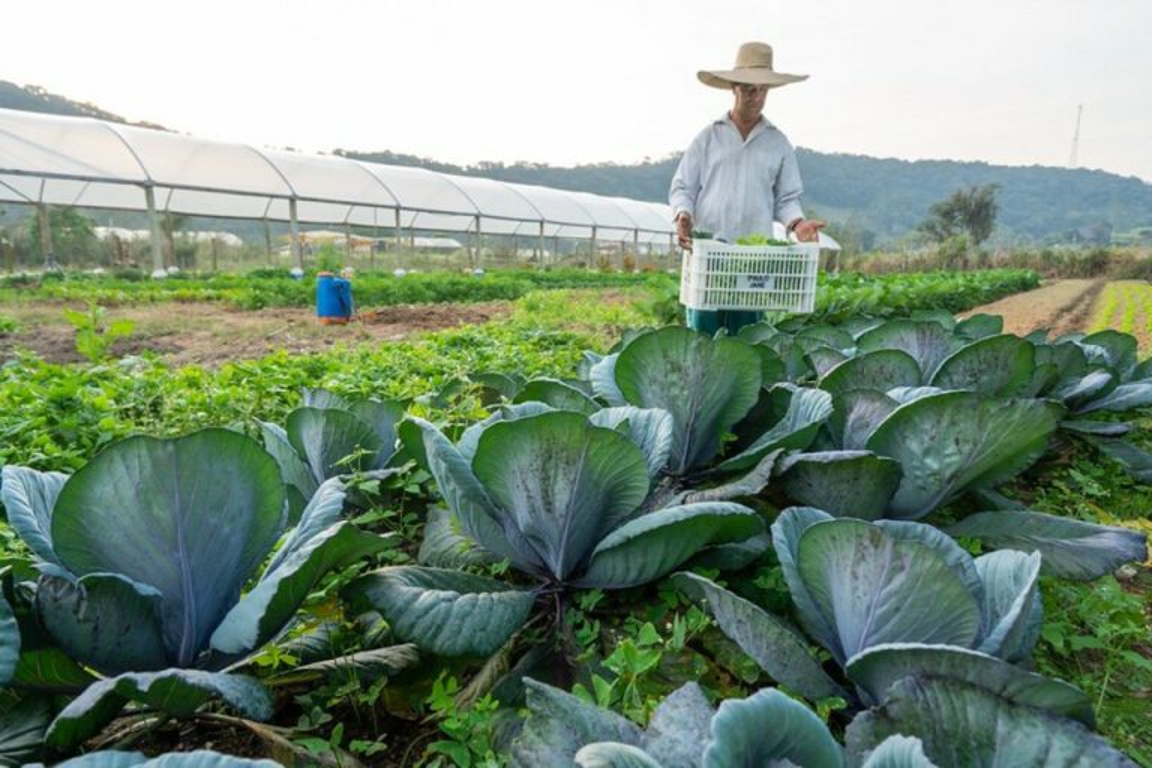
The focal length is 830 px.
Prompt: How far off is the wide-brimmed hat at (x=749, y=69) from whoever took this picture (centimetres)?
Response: 321.7 cm

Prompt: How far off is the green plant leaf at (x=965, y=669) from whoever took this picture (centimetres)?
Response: 101.0 cm

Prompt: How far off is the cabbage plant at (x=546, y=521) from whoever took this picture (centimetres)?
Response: 131.4 cm

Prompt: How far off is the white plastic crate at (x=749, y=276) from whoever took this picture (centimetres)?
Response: 285.4 cm

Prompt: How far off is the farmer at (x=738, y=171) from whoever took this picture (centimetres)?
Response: 335.5 cm

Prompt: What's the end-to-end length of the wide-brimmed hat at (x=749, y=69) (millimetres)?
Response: 429 mm

